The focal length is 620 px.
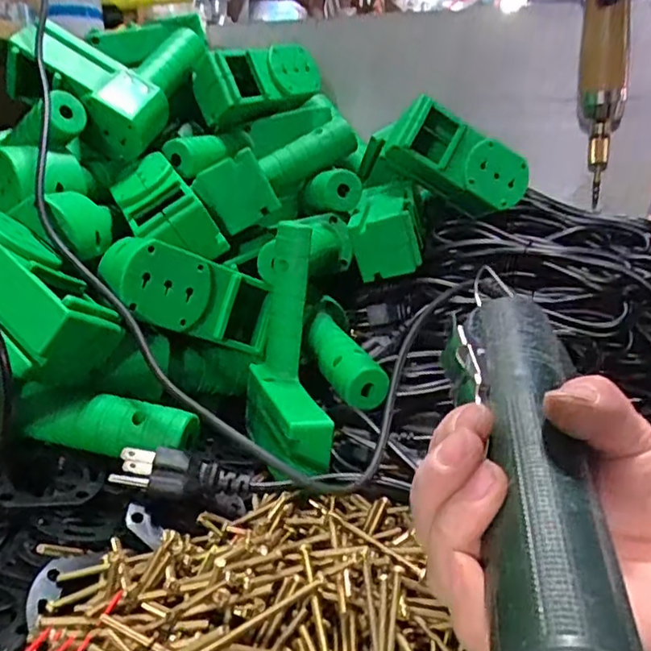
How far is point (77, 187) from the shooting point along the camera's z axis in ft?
1.56

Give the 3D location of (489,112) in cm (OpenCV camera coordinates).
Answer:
(20.0, -26.0, 75.3)

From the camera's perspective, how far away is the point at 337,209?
51.9 cm

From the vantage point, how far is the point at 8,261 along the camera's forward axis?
0.34 metres

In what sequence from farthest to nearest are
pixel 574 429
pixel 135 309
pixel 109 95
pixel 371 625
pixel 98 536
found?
1. pixel 109 95
2. pixel 135 309
3. pixel 98 536
4. pixel 371 625
5. pixel 574 429

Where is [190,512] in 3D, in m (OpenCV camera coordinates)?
(-0.072, 0.100, 0.330)

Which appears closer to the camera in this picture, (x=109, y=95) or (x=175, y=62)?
(x=109, y=95)

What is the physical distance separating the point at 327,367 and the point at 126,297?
142 mm

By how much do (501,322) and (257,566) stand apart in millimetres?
146

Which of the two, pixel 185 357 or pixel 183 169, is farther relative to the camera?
pixel 183 169

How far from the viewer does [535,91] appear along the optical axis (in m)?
0.61

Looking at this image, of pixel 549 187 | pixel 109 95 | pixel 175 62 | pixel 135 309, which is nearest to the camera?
pixel 135 309

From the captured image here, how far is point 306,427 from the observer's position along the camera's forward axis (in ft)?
1.10

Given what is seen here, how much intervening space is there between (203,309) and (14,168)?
173mm

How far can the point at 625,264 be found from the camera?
0.48 m

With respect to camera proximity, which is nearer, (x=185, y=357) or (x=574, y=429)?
(x=574, y=429)

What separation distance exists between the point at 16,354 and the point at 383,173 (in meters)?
0.36

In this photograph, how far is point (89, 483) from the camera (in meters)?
0.33

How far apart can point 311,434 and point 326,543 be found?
6.4cm

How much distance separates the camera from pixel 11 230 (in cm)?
36.7

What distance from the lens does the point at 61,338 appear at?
32.2 cm

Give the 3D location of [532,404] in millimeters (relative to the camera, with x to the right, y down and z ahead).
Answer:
(76, 29, 227)

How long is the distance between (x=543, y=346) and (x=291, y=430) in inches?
5.58
